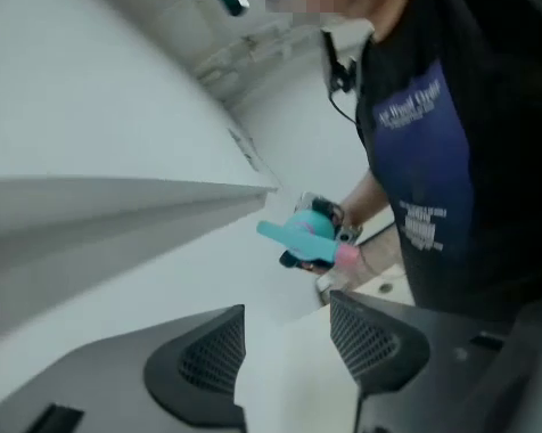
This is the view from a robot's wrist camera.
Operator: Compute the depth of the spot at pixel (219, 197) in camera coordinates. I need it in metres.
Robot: ~1.02 metres
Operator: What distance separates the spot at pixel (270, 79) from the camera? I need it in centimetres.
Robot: ~227 centimetres
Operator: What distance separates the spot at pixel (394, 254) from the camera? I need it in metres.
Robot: ~1.69 metres
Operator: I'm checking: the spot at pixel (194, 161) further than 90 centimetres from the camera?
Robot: no
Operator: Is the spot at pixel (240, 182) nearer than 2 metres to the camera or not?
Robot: yes
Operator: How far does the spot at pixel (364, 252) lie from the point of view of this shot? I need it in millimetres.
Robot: ~2194 millimetres
